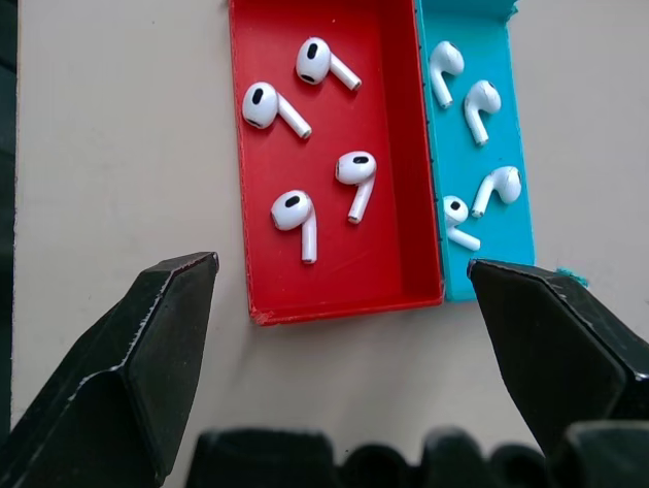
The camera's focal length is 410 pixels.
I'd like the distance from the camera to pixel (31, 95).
It's 6.0 in away.
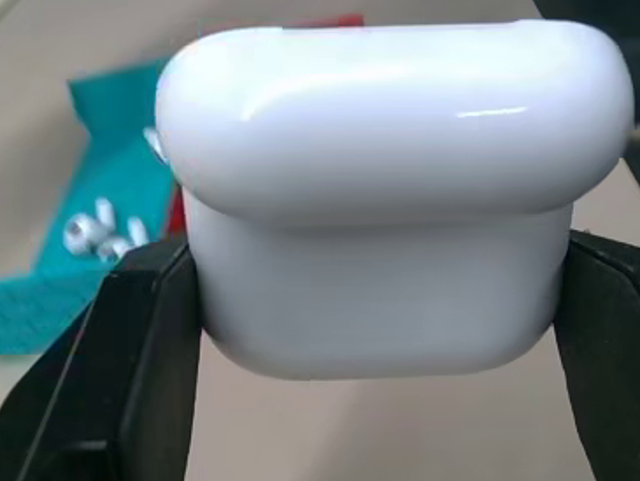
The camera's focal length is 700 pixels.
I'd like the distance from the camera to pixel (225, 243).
It's 3.3 in away.
